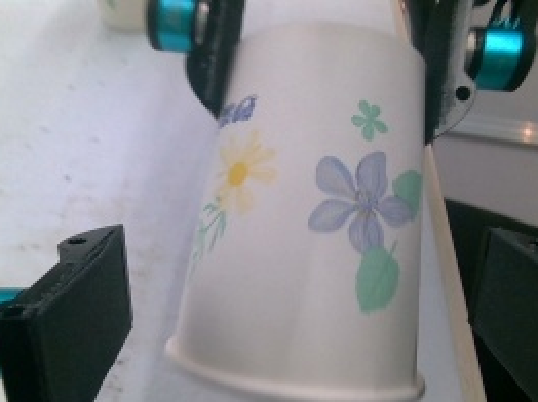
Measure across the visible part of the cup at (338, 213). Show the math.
True size ≈ 5.1 cm
Opposite edges: (201, 212), (421, 215)
Size in the image = √((421 − 201)² + (215 − 212)²) = 220 px
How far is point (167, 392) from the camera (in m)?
0.180
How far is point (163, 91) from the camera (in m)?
0.291
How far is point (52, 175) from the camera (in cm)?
24.5
